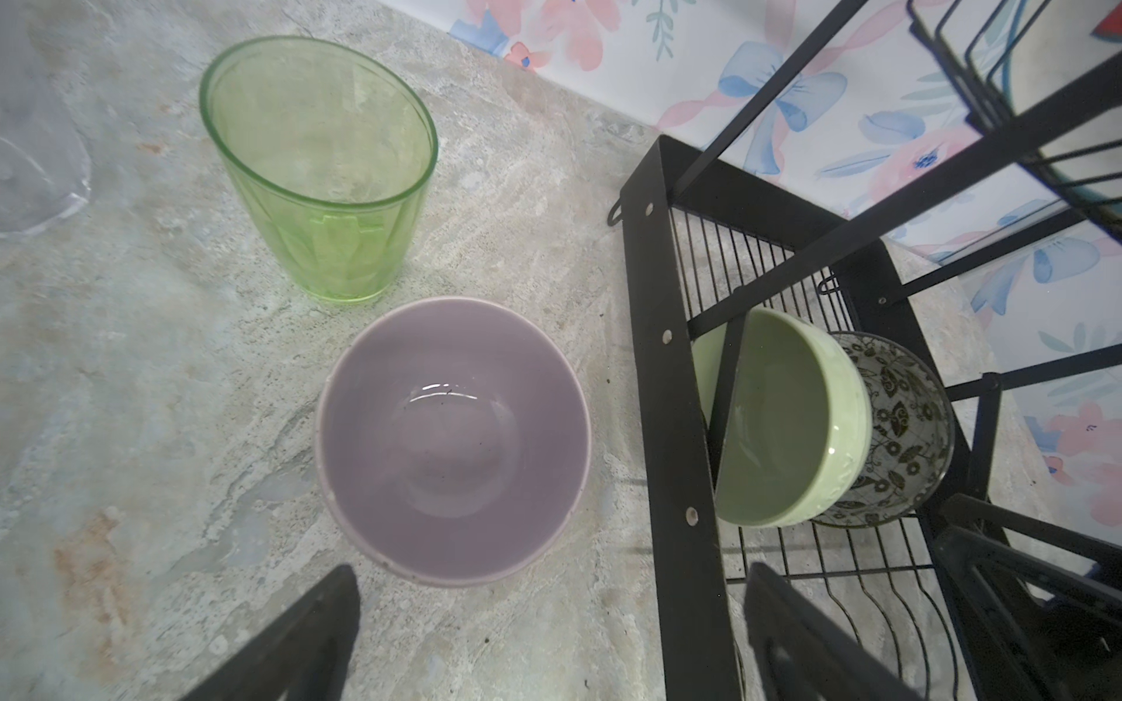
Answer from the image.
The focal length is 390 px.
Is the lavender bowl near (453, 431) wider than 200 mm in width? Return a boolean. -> false
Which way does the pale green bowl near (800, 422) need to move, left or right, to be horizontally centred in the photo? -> left
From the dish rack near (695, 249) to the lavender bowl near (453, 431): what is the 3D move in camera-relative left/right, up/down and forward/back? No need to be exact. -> 190 mm to the left, then 134 mm down, then 155 mm back
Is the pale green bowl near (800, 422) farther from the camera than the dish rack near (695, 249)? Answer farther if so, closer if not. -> closer
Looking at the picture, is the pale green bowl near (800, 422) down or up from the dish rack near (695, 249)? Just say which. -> down
